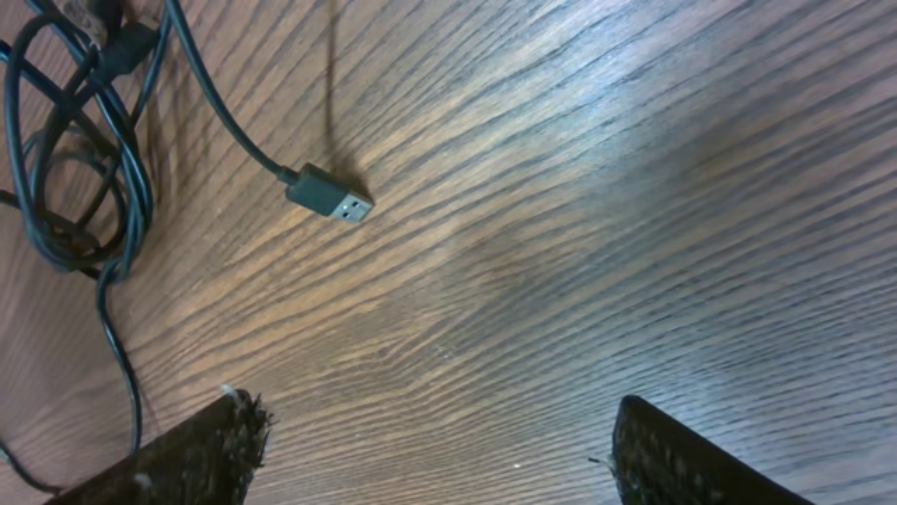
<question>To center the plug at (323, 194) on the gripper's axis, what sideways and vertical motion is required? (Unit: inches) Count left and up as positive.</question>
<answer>1.8, 0.8</answer>
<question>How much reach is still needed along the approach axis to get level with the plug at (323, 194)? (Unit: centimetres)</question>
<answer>8.9</answer>
